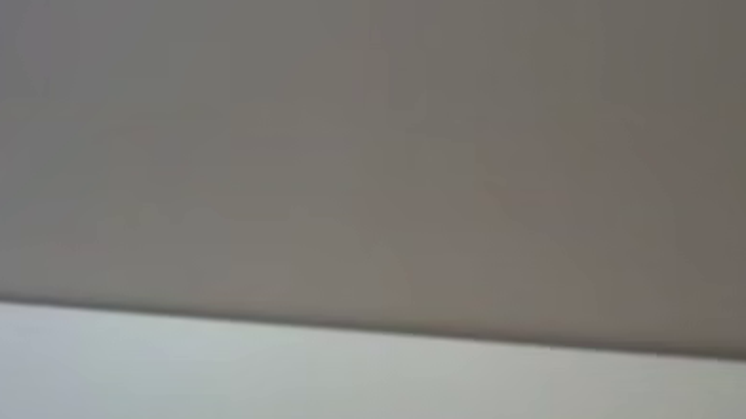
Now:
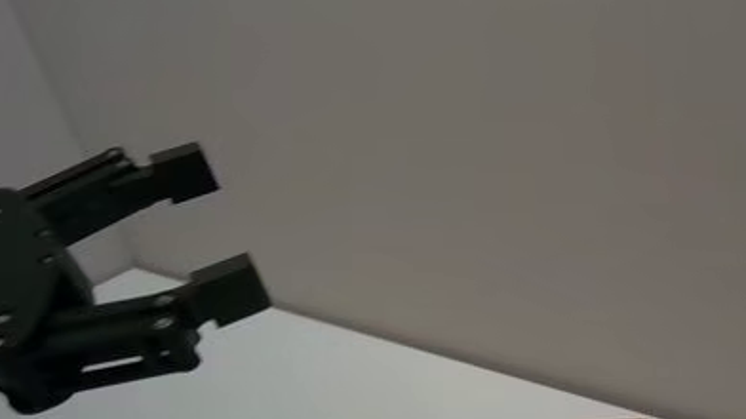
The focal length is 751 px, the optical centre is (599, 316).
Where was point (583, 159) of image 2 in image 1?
[200, 94]
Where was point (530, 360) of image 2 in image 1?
[180, 299]
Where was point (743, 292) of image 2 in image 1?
[359, 197]
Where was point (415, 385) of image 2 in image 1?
[57, 336]
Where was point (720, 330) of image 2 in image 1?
[347, 235]
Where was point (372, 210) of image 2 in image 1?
out of view
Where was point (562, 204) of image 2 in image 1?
[187, 140]
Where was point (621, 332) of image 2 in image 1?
[262, 253]
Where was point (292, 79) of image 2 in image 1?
out of view
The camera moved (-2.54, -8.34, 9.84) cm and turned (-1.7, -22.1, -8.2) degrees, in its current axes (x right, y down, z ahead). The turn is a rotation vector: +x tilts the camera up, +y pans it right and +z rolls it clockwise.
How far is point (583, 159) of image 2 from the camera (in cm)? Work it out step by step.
Same point in image 1: (200, 94)
Lens distortion: small
With the camera's turn undone = (200, 94) rotated by (1.7, 22.1, 8.2) degrees = (551, 64)
Disparity in y = 64 - 159 = -95 px
Pixels from centre = 64 - 316 = -252 px
Depth = (focal length × move down - pixels from centre × move ahead) / disparity = (751 × (-8.34) - (-252) × 9.84) / (-95) = (-6263.34 - (-2479.68)) / (-95) = -3783.66 / (-95) = 39.8 cm
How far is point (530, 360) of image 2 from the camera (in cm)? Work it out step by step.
Same point in image 1: (180, 299)
Lens distortion: small
With the camera's turn undone = (180, 299) rotated by (1.7, 22.1, 8.2) degrees = (512, 247)
Disparity in y = 247 - 360 = -113 px
Pixels from centre = 247 - 316 = -69 px
Depth = (focal length × move down - pixels from centre × move ahead) / disparity = (751 × (-8.34) - (-69) × 9.84) / (-113) = (-6263.34 - (-678.96)) / (-113) = -5584.38 / (-113) = 49.4 cm
